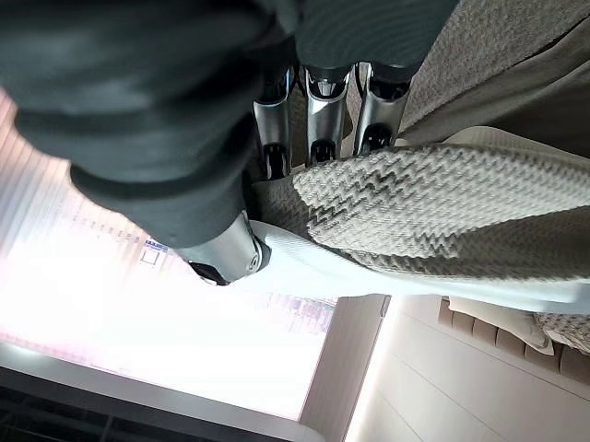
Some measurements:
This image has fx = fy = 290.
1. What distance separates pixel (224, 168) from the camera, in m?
0.067
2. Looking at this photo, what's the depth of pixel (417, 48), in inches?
2.9
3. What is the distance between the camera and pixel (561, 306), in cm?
14.2
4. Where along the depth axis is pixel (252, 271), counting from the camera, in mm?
102
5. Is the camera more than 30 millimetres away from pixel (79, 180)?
yep
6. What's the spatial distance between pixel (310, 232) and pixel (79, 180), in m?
0.064
